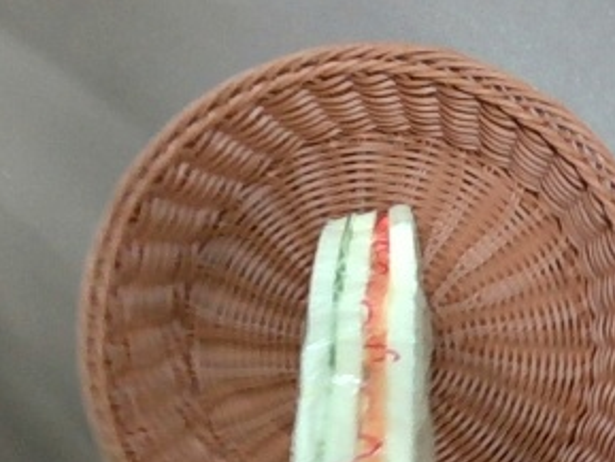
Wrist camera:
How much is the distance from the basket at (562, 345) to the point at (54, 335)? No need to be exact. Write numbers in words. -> Twenty-eight centimetres.
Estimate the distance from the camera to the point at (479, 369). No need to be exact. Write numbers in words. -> Forty-one centimetres.
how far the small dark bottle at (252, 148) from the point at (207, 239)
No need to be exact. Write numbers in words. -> Not in this picture.
